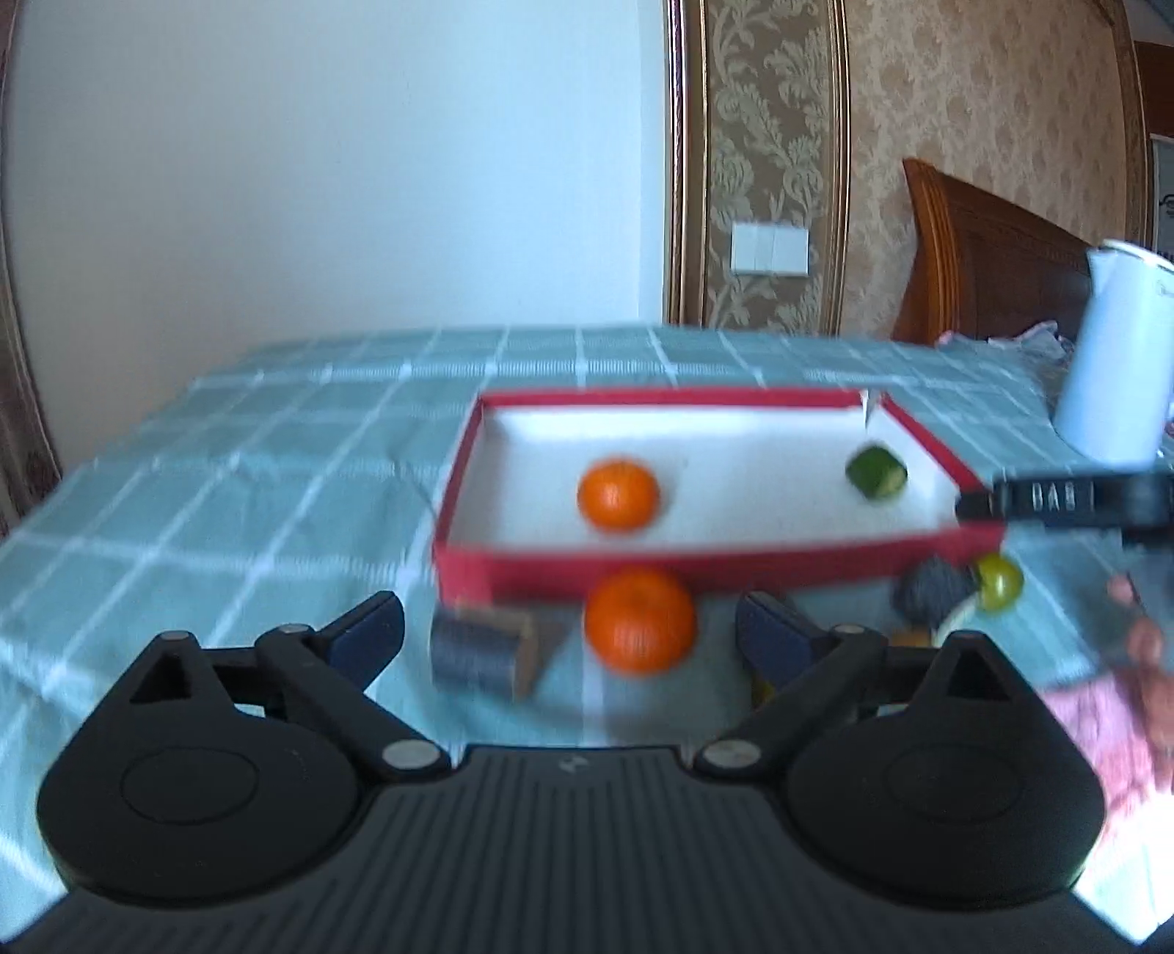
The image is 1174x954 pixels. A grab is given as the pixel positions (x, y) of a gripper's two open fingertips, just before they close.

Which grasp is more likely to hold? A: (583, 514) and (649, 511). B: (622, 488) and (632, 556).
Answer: B

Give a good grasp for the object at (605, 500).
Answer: [[557, 514], [674, 513]]

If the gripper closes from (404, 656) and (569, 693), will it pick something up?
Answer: Yes

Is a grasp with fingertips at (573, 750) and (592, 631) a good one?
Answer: No

